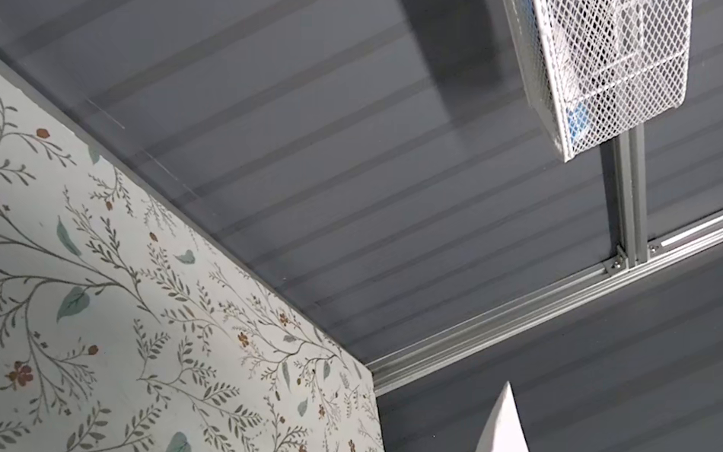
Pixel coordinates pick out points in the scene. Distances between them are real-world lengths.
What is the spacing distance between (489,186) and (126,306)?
1.255 ft

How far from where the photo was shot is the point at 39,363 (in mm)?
345

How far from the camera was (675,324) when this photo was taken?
66.0 cm

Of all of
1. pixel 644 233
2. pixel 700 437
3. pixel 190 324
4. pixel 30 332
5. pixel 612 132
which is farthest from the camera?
pixel 644 233

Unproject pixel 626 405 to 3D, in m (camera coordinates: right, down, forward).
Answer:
(0.365, 0.232, 0.637)

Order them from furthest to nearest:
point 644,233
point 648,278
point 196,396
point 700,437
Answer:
point 648,278 > point 644,233 > point 700,437 > point 196,396

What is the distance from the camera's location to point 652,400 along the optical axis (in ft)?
2.04

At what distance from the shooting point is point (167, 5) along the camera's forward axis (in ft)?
1.43

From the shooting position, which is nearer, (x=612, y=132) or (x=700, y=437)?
(x=612, y=132)

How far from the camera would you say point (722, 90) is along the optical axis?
1.741 feet

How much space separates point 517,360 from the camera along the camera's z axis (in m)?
0.75

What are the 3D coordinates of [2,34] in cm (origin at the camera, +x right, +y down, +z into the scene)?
(-25.0, -12.8, 44.3)

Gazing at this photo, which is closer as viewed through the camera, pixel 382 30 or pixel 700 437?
pixel 382 30

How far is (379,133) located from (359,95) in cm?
4.7

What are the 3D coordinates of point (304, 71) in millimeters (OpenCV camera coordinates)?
(-44, -126, 479)

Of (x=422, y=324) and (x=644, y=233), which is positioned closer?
(x=644, y=233)

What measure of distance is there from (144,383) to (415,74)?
32.6cm

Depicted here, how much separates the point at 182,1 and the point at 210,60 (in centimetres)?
4.6

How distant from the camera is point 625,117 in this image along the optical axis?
1.252 feet

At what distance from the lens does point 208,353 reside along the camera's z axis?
0.48 meters

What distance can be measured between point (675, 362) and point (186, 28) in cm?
67.6

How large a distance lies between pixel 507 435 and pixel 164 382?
360 millimetres

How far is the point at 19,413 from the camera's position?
1.051 feet
